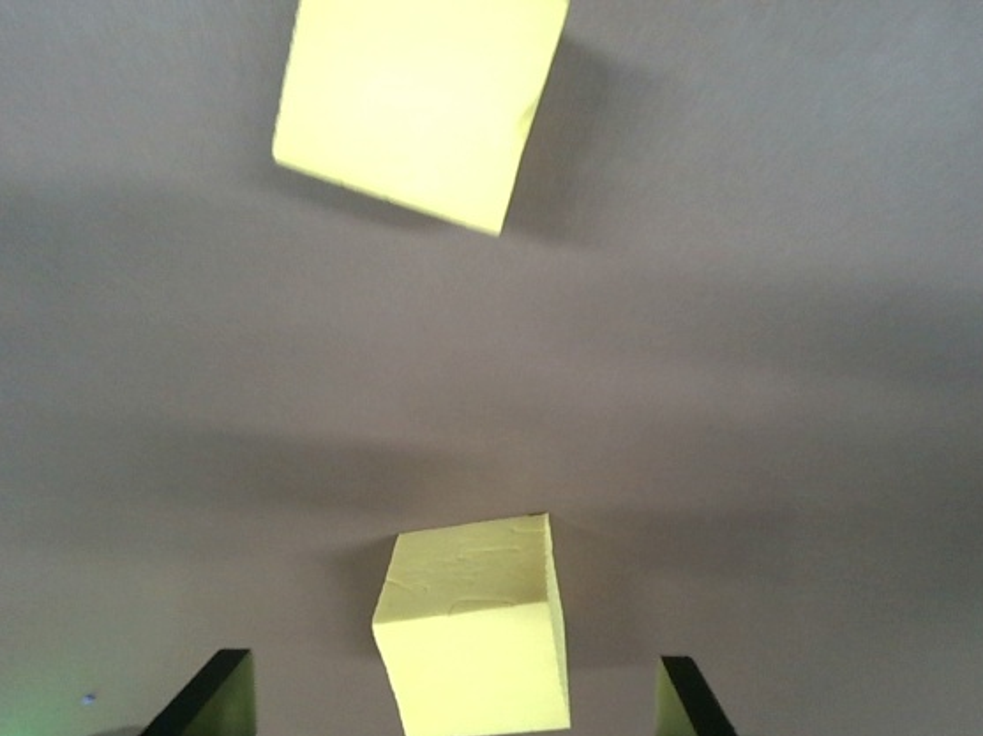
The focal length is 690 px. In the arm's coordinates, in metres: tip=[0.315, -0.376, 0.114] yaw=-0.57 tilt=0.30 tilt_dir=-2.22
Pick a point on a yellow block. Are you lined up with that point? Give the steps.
Yellow block: at (472, 627)
Where the gripper would land: (480, 469)
Gap right in the picture ≈ -0.001 m
Gap up in the picture ≈ -0.034 m
Picture right, in the arm's axes = (cos(yaw), sin(yaw)) = (cos(-0.57), sin(-0.57)) = (0.842, -0.540)
Picture up, in the arm's axes = (-sin(yaw), cos(yaw)) = (0.540, 0.842)
Move = gap right × picture right + gap up × picture up = -0.001 × (0.842, -0.540) + (-0.034) × (0.540, 0.842) = (-0.019, -0.028) m
New position = tip + move = (0.315, -0.376) + (-0.019, -0.028) = (0.296, -0.404) m
Length of the move = √((-0.019)² + (-0.028)²) = 0.034 m
Lined up (within 0.02 m)? 0.034 ≥ 0.02, so no
